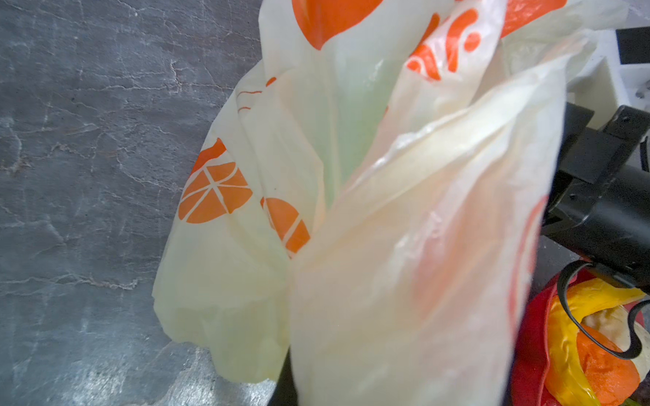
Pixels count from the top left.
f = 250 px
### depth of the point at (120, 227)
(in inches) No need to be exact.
5 inches

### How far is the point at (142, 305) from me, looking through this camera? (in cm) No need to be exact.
14 centimeters

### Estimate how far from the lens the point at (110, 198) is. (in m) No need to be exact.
0.14 meters

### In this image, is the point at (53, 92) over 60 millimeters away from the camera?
yes

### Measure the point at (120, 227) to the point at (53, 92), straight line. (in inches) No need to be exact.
3 inches

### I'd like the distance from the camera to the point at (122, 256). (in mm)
136 millimeters

